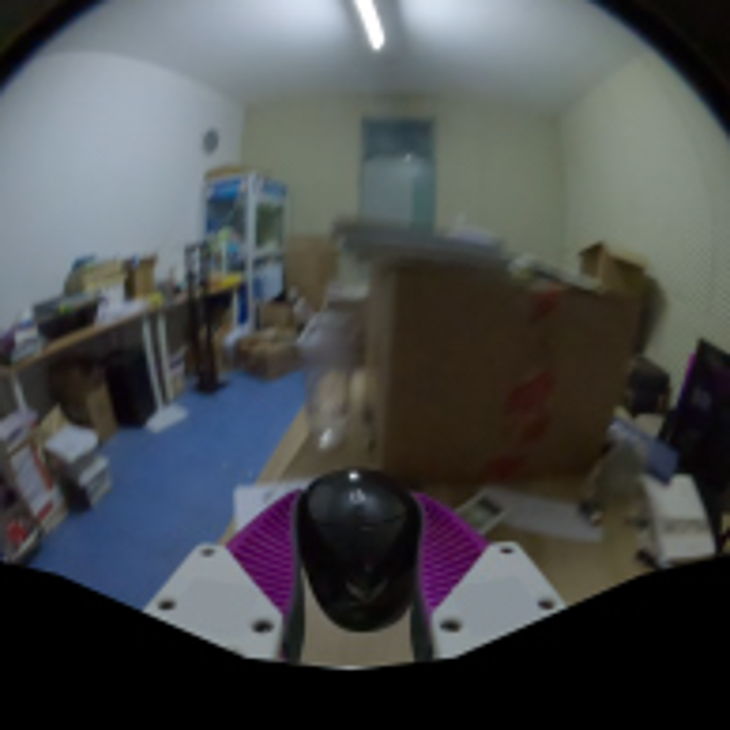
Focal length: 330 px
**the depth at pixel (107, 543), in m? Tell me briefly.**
From the viewpoint of this photo, pixel (107, 543) is 0.894 metres away.

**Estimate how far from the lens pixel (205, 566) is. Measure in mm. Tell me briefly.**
Pixel (205, 566) lies at roughly 79 millimetres from the camera.

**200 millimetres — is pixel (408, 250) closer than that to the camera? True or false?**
False.

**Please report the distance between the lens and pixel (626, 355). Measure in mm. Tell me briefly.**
From the viewpoint of this photo, pixel (626, 355) is 406 millimetres away.

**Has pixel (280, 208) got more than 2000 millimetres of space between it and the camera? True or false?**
True.

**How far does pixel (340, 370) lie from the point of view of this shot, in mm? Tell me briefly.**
Pixel (340, 370) has a depth from the camera of 533 millimetres.

